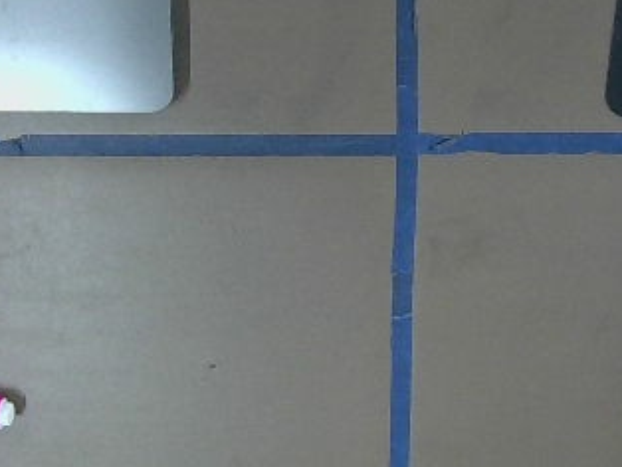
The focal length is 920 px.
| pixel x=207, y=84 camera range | 16.6 inches |
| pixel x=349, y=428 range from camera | 18.1 inches |
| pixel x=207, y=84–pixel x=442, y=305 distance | 6.1 inches |
